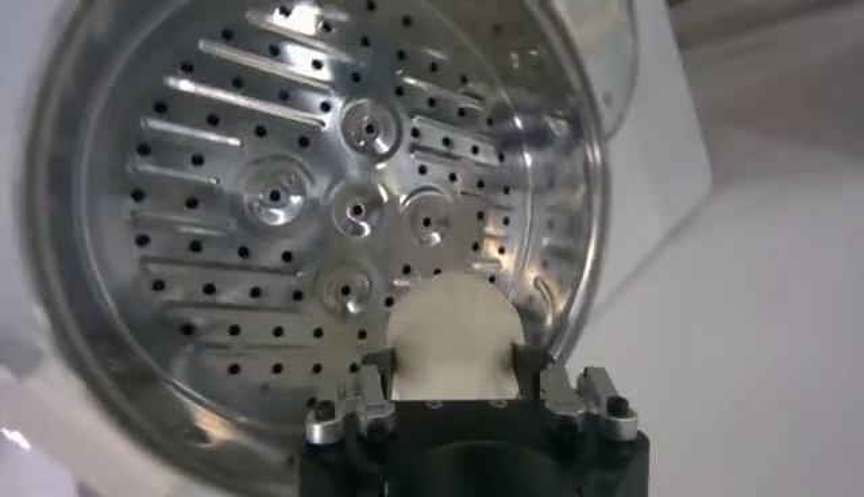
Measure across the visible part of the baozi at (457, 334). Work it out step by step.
Real span ≈ 7.3 cm
Opposite edges: (386, 334), (523, 334)
Span in the image = 523 − 386 = 137 px
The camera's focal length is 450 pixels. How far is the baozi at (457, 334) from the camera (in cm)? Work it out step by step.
Depth = focal length × real span / span in the image = 450 × 7.3 / 137 = 24.0 cm
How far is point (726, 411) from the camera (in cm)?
42.9
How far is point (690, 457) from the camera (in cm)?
41.1
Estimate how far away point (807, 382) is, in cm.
41.4
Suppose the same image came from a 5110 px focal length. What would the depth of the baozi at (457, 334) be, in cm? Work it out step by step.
Depth = focal length × real span / span in the image = 5110 × 7.3 / 137 = 272.3 cm
